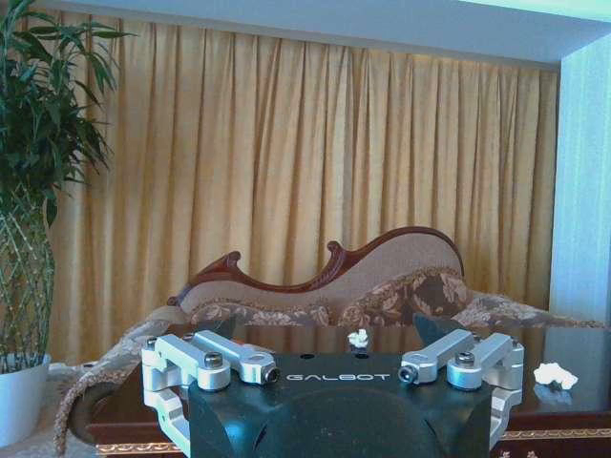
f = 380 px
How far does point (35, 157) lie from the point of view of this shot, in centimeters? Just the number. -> 169.7
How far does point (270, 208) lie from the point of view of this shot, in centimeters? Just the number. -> 265.7
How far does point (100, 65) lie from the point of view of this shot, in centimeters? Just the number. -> 201.1
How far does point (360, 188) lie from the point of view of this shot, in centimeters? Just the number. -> 275.9
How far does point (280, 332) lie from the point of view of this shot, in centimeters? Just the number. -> 88.6
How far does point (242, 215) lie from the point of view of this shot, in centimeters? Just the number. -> 259.1
